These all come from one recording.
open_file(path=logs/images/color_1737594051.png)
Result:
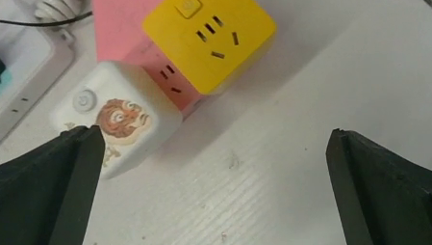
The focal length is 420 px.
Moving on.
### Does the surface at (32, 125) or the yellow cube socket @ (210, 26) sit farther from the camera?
surface at (32, 125)

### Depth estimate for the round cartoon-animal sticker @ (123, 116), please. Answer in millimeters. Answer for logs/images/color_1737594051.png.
247

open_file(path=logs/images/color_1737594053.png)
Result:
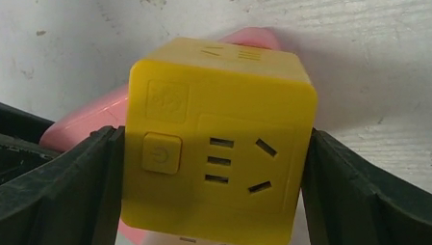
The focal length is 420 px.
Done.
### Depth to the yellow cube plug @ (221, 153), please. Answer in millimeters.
132

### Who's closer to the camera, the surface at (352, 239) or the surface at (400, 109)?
surface at (352, 239)

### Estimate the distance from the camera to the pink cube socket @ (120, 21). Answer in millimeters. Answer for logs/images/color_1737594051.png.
307

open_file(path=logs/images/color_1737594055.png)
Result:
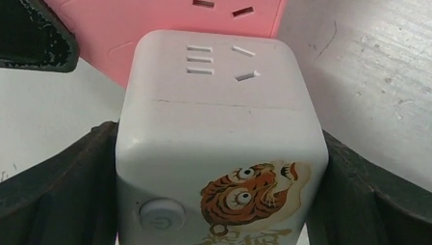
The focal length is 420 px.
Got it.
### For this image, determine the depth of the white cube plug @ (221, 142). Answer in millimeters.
105

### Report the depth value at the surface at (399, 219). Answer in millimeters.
70

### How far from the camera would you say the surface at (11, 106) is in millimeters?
309

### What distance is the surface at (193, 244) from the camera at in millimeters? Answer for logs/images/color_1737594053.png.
182

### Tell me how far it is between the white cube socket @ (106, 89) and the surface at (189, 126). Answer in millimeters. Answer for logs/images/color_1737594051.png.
96

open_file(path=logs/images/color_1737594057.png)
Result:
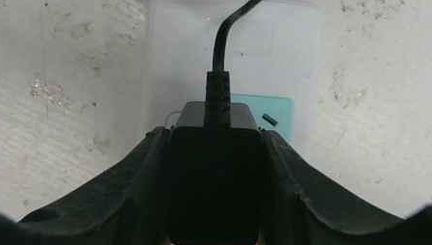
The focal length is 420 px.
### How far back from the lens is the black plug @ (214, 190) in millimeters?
123

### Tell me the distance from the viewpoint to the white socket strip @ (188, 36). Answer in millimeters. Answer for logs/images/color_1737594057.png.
175

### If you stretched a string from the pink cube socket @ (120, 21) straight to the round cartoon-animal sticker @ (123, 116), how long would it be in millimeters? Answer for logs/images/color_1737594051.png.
94

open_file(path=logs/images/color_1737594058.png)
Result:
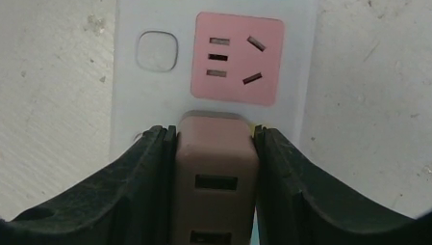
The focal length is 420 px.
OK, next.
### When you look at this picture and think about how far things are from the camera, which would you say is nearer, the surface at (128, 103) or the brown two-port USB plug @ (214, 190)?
brown two-port USB plug @ (214, 190)

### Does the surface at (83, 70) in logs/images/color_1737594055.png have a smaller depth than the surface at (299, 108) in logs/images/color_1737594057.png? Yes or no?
no

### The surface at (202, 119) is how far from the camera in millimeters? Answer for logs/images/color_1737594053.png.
130

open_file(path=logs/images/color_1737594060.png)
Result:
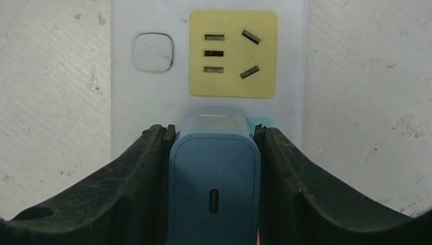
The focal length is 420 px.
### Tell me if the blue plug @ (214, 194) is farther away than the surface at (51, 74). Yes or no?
no

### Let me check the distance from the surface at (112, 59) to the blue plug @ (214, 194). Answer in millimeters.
75

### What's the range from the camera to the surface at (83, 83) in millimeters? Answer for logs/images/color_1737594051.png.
253

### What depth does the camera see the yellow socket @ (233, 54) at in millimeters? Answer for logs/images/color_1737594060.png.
166

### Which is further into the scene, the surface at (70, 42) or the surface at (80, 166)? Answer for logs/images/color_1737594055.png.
surface at (70, 42)

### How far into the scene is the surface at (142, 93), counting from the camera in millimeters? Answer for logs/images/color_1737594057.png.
190

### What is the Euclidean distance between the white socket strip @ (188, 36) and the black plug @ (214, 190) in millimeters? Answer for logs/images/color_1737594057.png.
77

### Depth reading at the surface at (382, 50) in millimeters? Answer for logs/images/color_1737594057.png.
226

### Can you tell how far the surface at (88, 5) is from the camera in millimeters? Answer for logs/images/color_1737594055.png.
142

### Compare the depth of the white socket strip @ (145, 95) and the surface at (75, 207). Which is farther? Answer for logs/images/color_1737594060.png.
white socket strip @ (145, 95)

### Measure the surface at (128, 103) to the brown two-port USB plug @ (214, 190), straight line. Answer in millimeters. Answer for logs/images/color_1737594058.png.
65

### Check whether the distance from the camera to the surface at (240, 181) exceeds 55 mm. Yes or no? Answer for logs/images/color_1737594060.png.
yes

